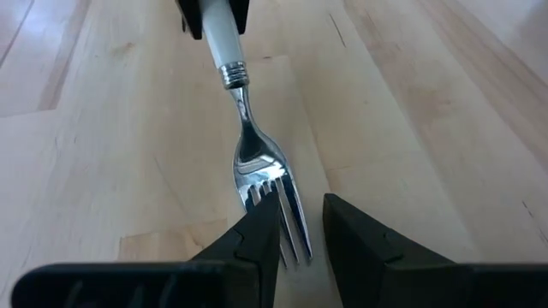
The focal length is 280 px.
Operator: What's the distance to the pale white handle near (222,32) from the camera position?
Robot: Looks like 11.8 centimeters.
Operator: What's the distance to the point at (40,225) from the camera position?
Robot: Looks like 11.2 centimeters.
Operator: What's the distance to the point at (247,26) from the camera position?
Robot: Looks like 17.3 centimeters.
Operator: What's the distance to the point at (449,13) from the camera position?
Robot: Looks like 17.0 centimeters.
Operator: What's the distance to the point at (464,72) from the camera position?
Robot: Looks like 14.4 centimeters.
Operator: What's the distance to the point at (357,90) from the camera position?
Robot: Looks like 14.1 centimeters.
